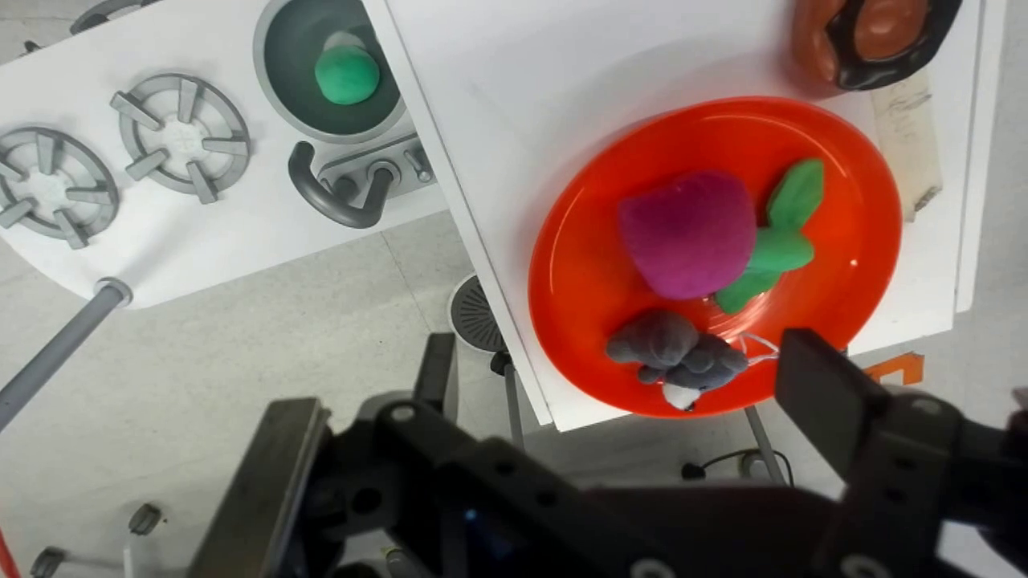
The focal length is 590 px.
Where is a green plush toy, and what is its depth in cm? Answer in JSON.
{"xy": [348, 74], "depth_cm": 56.7}
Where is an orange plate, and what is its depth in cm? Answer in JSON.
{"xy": [850, 240], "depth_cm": 30.1}
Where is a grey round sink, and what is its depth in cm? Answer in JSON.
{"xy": [294, 76], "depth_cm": 61.8}
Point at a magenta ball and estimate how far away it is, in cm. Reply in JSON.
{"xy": [691, 233], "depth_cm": 25.4}
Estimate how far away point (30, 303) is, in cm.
126.7
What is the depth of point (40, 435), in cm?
146.9
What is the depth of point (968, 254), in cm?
31.7
